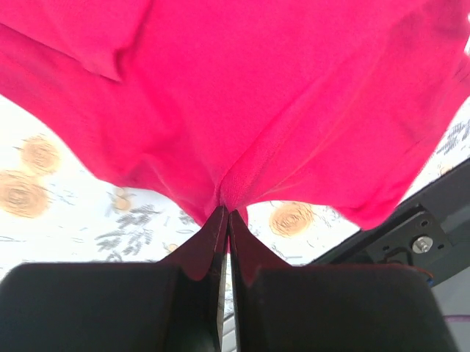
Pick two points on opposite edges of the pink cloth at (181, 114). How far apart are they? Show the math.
Actual span ≈ 29.5 cm
Edges: (34, 114), (453, 114)
Apparent span = 453 - 34 = 419 px
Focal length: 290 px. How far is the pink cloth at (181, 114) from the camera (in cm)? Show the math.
Depth = focal length × actual span / apparent span = 290 × 29.5 / 419 = 20.4 cm
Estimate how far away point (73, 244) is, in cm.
24.7
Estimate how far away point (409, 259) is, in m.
0.285
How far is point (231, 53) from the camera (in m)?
0.186
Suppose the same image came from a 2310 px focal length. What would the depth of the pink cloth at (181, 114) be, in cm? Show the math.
Depth = focal length × actual span / apparent span = 2310 × 29.5 / 419 = 162.6 cm
